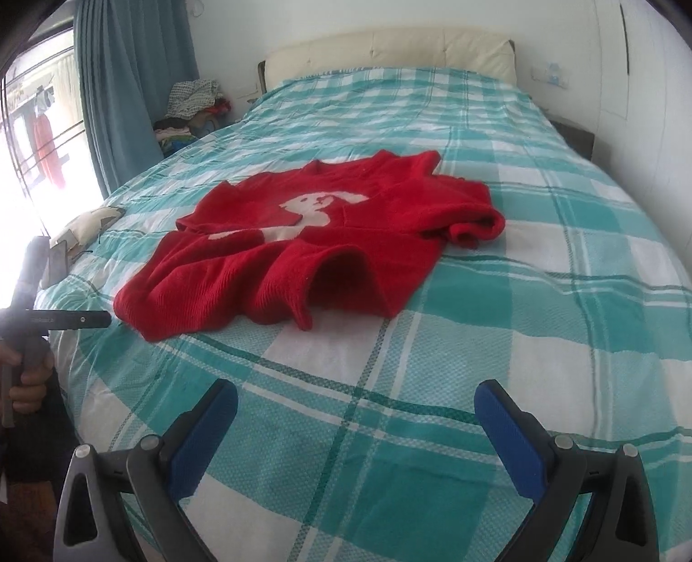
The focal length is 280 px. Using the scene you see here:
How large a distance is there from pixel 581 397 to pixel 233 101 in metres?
2.679

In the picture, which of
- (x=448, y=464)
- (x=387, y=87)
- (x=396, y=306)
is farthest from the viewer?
(x=387, y=87)

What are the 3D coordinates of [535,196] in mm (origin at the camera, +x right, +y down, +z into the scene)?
(252, -118, 302)

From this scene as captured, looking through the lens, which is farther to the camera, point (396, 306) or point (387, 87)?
point (387, 87)

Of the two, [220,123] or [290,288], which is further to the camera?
[220,123]

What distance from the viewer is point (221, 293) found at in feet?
0.718

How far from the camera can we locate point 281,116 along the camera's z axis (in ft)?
4.063

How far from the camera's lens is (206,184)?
56.1cm

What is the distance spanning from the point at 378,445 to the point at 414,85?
1.510 metres

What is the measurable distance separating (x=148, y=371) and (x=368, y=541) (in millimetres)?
226

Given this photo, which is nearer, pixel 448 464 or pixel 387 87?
pixel 448 464

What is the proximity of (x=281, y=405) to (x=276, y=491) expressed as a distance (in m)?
0.057

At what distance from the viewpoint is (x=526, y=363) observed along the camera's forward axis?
0.157m

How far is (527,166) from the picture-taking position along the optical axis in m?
0.373

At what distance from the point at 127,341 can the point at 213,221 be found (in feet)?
0.732

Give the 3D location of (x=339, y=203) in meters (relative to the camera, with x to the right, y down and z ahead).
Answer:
(-0.009, -0.101, 0.357)

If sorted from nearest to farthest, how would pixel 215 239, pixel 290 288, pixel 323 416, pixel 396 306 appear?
1. pixel 323 416
2. pixel 290 288
3. pixel 396 306
4. pixel 215 239

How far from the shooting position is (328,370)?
18.2cm

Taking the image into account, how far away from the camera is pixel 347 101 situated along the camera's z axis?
1.199m

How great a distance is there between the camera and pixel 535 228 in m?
0.264

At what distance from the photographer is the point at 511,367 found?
15.8cm

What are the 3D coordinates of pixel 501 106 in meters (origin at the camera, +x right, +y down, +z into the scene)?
(0.654, -0.770, 0.895)

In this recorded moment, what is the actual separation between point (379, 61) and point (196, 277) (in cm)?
163.2
